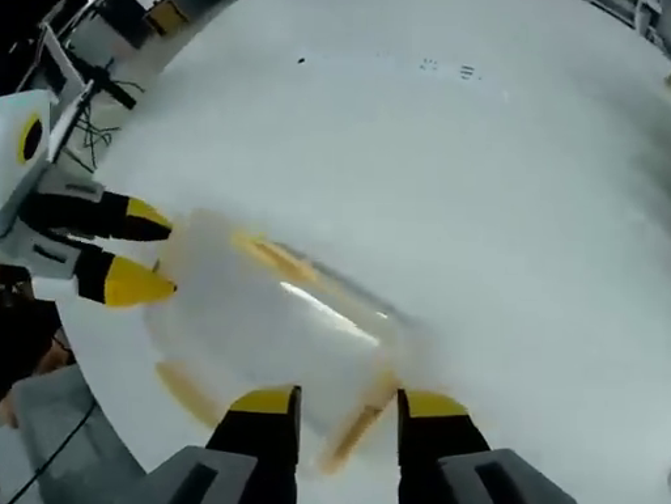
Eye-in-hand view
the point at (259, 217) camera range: 249 mm
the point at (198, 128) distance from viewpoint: 331 mm
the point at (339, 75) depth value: 280 mm
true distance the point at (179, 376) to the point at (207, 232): 152 mm
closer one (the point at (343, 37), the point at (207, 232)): the point at (207, 232)
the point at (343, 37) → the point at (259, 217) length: 292 mm
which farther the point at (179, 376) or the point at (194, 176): the point at (194, 176)
